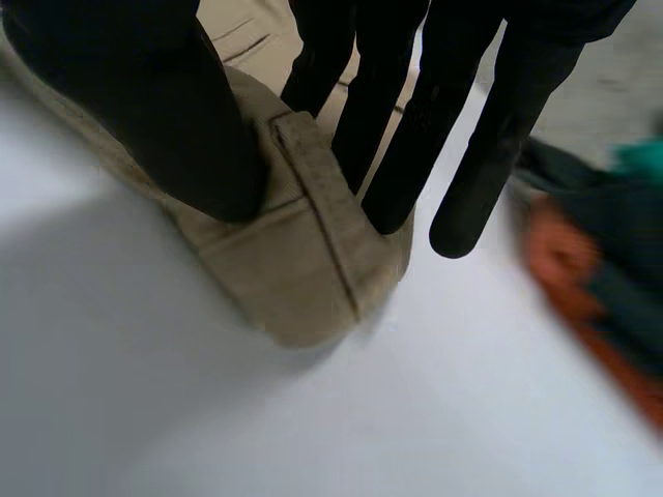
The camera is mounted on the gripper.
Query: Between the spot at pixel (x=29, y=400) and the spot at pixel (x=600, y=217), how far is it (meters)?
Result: approx. 0.272 meters
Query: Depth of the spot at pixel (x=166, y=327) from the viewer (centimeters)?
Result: approx. 11.4 centimeters
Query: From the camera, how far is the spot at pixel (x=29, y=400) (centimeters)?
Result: approx. 8.8 centimeters
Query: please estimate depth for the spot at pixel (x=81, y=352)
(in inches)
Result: approx. 3.9 inches
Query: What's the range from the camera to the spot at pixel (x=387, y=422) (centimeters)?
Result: approx. 13.7 centimeters
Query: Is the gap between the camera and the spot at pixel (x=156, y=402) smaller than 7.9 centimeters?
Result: nope
